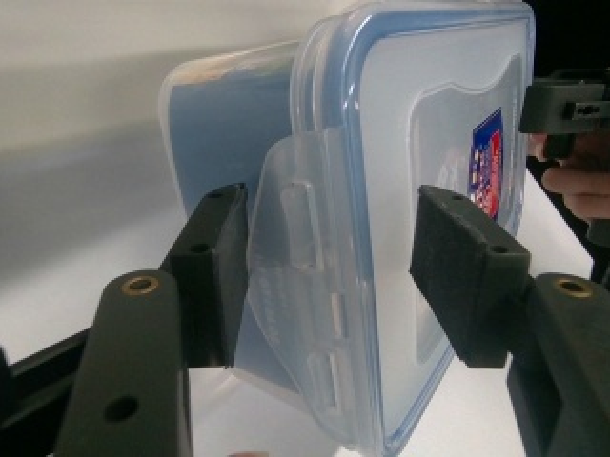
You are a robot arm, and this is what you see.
closer one (pixel (x=233, y=379), pixel (x=206, y=337)) ... pixel (x=206, y=337)
deeper of pixel (x=69, y=305) and pixel (x=155, y=206) ... pixel (x=155, y=206)
estimated 3D distance, pixel (x=69, y=305) to pixel (x=105, y=153) ... 0.070 m
pixel (x=29, y=77) z distance from camera ... 0.169 m
